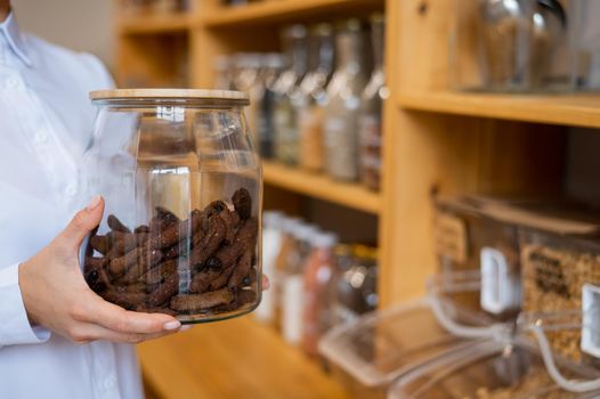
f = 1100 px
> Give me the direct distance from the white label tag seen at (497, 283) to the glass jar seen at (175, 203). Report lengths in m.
about 0.42 metres
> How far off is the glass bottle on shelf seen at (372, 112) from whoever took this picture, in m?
about 1.52 metres
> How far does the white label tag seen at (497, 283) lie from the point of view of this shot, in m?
about 1.30 metres
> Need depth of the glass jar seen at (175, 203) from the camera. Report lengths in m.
about 1.10 metres
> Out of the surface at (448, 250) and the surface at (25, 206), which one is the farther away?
the surface at (448, 250)
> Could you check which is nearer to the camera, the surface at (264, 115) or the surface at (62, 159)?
the surface at (62, 159)
